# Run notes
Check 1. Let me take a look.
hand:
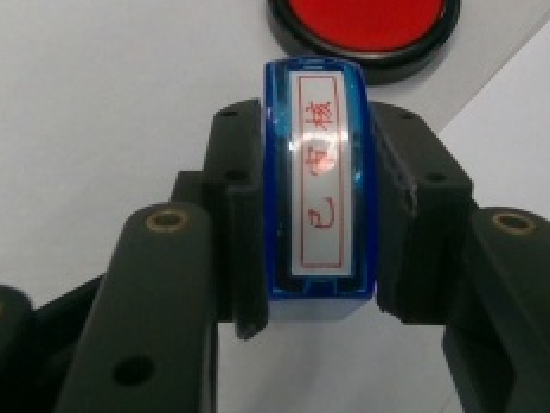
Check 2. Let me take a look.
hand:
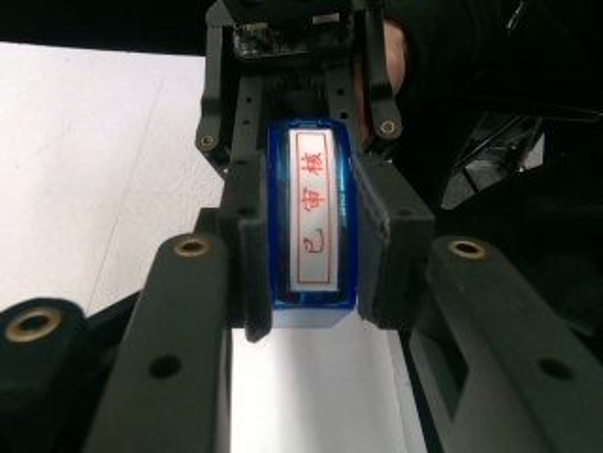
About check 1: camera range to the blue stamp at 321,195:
96 mm
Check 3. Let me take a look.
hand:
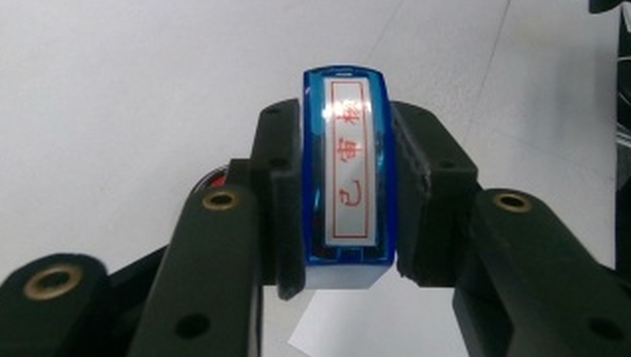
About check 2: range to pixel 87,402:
61 mm
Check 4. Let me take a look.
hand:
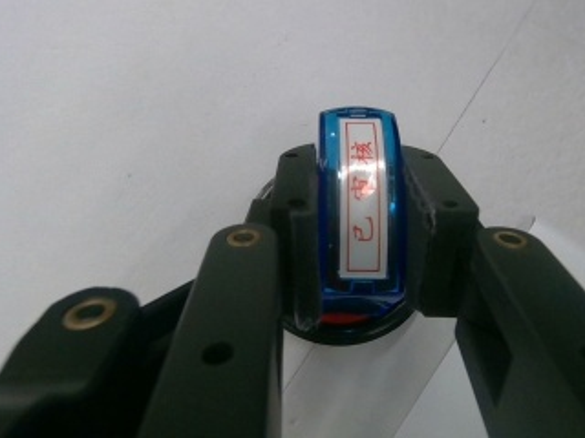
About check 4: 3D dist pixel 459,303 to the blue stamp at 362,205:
31 mm
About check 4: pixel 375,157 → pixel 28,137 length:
151 mm
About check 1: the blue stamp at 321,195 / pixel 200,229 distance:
27 mm
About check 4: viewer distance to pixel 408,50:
179 mm
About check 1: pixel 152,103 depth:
173 mm
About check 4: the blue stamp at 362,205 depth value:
90 mm
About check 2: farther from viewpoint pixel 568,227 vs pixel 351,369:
pixel 568,227
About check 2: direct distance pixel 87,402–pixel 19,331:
15 mm
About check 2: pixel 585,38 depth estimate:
358 mm
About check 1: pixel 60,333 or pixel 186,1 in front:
pixel 60,333
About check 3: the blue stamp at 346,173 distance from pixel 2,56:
318 mm
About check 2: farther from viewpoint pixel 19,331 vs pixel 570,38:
pixel 570,38
